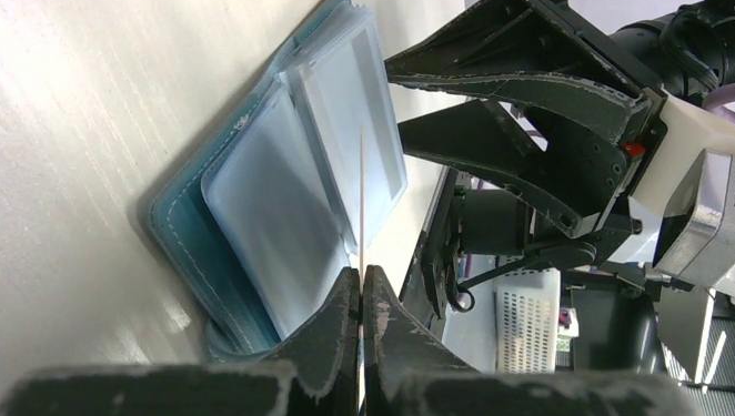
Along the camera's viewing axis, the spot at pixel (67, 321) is 3.9 in out.
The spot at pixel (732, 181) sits 7.0 in from the camera.
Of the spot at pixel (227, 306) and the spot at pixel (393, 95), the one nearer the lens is the spot at pixel (227, 306).
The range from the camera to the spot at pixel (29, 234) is 3.6 in.
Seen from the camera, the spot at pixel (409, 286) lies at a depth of 13.4 in.
